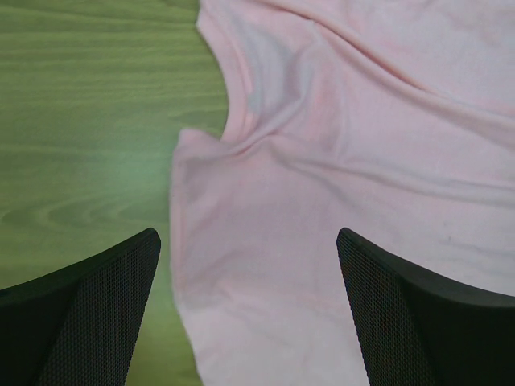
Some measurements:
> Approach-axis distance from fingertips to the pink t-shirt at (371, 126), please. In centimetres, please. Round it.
~14 centimetres
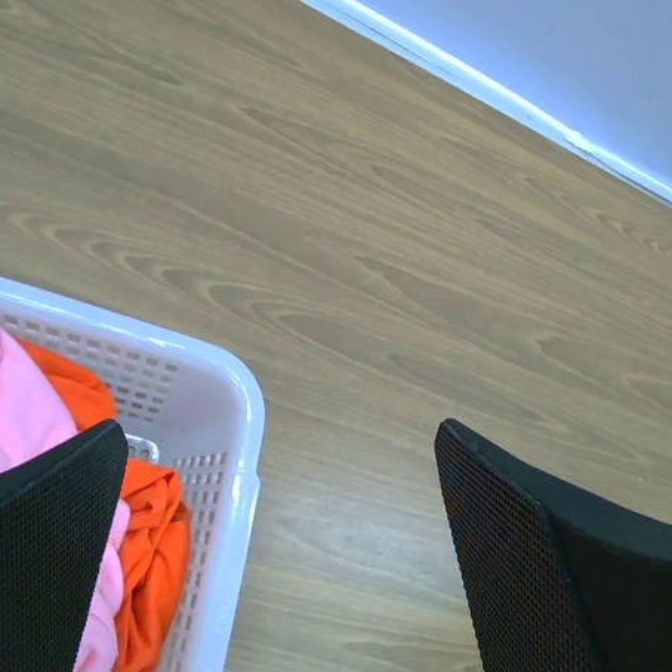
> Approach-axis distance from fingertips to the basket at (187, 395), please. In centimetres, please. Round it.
~11 centimetres
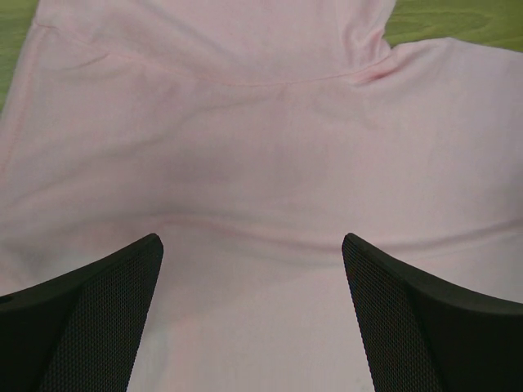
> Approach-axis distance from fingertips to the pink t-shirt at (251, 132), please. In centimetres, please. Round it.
~9 centimetres
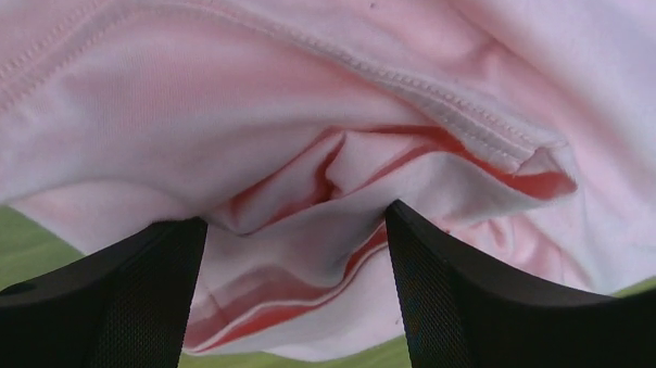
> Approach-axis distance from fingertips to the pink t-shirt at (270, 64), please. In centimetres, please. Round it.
~2 centimetres
